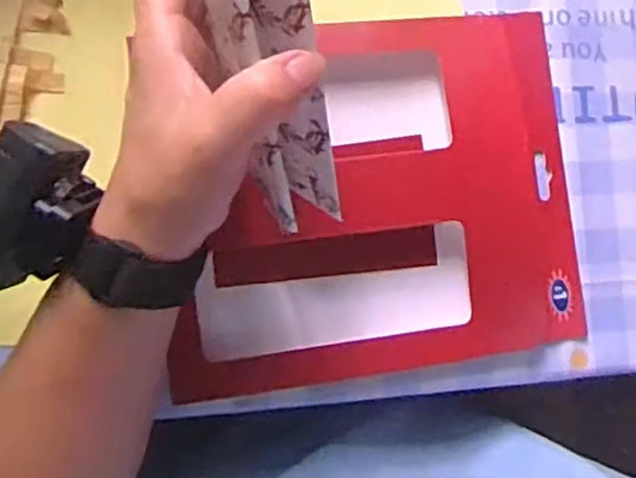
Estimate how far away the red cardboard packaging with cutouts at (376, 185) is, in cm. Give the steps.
Opposite edges: (176, 324), (587, 324)
Physical span ~ 22.8 cm
Apparent span = 587 - 176 = 411 px
Focal length ~ 700 px
Distance from the camera = focal length * physical span / apparent span = 700 * 22.8 / 411 = 38.8 cm
